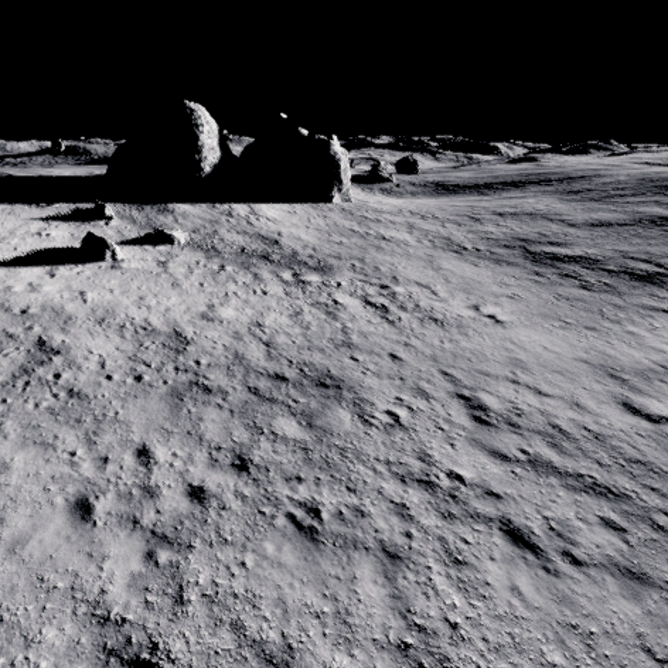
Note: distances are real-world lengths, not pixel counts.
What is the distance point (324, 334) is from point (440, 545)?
991 cm

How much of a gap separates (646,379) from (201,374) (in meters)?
13.9

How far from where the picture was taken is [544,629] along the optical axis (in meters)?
6.62

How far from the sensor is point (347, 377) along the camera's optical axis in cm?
1397

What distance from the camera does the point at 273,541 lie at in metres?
8.18

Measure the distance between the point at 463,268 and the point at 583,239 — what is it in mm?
12553

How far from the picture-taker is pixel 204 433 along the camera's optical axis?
11.1 metres

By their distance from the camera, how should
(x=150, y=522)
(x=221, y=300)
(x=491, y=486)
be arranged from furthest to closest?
(x=221, y=300) → (x=491, y=486) → (x=150, y=522)

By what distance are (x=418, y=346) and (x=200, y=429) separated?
833cm

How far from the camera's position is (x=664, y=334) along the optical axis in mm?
16924

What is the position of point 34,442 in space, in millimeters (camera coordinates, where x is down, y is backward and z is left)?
(2360, -10433, 6453)

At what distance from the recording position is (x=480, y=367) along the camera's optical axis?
583 inches

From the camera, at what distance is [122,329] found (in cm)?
1606

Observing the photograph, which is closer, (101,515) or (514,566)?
(514,566)

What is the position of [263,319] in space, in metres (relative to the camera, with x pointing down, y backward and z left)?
(-0.58, -18.02, 2.66)

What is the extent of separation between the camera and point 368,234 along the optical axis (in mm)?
32761

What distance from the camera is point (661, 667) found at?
238 inches

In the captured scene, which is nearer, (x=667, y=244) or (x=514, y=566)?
(x=514, y=566)

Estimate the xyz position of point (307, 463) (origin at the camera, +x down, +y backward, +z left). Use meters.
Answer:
(2.89, -10.17, 0.54)

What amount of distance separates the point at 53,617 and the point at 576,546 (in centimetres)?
863

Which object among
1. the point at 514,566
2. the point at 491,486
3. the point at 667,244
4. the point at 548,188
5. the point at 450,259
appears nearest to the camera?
the point at 514,566

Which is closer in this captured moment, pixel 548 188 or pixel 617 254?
pixel 617 254

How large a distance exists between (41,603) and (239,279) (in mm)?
16565
